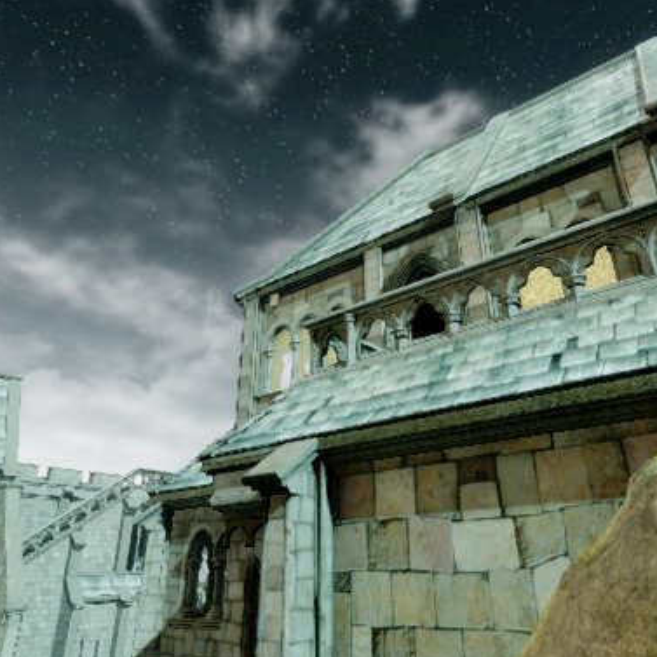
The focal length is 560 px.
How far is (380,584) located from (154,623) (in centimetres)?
817

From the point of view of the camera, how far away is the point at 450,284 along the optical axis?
358 inches

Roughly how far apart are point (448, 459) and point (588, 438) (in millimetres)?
1763

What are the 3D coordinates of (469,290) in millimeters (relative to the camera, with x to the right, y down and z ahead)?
(2286, -634, 8828)

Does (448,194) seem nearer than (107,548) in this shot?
Yes

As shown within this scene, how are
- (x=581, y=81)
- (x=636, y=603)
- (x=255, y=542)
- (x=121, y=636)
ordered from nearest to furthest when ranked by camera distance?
(x=636, y=603), (x=255, y=542), (x=581, y=81), (x=121, y=636)

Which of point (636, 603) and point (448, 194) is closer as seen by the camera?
point (636, 603)

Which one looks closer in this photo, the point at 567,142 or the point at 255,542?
the point at 255,542

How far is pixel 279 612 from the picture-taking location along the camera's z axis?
24.0 feet

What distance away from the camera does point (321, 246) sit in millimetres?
16960

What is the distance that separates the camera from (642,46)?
576 inches

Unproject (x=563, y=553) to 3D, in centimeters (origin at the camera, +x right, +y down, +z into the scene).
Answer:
(253, 239, 595)

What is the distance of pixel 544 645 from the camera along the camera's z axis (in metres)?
4.09

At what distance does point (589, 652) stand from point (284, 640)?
14.8 ft

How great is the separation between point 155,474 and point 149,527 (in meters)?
28.8

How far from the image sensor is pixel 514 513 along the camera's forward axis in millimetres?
6412

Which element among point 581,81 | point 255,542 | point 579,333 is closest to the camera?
point 579,333

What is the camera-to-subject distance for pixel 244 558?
9096 millimetres

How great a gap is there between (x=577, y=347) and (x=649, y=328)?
31.9 inches

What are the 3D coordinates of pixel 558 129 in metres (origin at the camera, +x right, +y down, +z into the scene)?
(5.46, -4.72, 12.72)

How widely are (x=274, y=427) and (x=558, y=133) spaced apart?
30.5 feet

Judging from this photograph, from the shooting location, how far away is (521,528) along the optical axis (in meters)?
6.31

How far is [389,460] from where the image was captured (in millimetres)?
7760
